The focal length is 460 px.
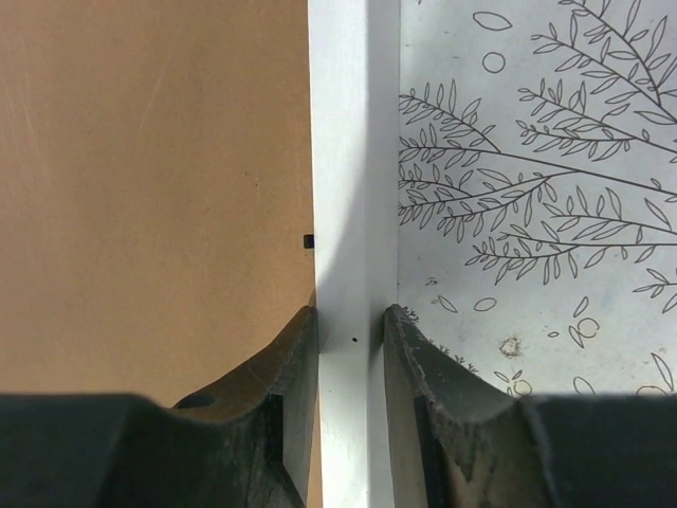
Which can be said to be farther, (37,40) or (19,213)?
(19,213)

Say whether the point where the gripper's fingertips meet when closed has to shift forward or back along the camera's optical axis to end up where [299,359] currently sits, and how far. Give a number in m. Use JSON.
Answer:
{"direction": "back", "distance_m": 0.043}

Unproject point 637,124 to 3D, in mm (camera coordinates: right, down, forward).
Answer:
(79, -34, 117)

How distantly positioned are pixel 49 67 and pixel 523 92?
0.176 m

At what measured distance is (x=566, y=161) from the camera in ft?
0.415

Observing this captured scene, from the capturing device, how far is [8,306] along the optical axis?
0.729 feet

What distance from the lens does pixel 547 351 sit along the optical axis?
0.455 feet

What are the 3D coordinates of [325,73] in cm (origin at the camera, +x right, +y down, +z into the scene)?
(-0.4, -5.0, 12.6)

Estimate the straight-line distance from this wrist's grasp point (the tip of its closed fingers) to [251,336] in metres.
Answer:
0.047

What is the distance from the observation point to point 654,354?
0.411 ft

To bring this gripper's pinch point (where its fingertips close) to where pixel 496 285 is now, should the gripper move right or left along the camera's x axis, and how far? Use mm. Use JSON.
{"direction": "right", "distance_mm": 46}

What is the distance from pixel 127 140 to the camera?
0.174 meters

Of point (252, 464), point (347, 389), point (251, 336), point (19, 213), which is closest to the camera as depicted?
point (252, 464)

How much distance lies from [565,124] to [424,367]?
8.2 cm

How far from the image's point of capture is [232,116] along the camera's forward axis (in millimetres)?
157

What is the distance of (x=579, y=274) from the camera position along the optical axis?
131 millimetres

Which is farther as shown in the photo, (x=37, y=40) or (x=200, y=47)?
(x=37, y=40)

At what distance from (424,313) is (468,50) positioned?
83 millimetres

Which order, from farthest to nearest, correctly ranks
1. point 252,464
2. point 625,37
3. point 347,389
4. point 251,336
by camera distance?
point 251,336 → point 347,389 → point 625,37 → point 252,464

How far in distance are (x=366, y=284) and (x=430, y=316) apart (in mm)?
34

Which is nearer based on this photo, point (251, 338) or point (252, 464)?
point (252, 464)

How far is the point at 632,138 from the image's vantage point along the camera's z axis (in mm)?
118

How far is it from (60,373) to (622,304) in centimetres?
23.4

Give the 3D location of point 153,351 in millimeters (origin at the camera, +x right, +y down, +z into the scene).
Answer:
(-76, 41, 191)

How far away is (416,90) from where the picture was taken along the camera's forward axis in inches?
5.60

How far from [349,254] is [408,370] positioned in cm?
4.8

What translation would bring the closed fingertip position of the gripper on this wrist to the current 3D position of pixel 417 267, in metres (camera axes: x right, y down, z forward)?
(0.022, -0.016, 0.004)
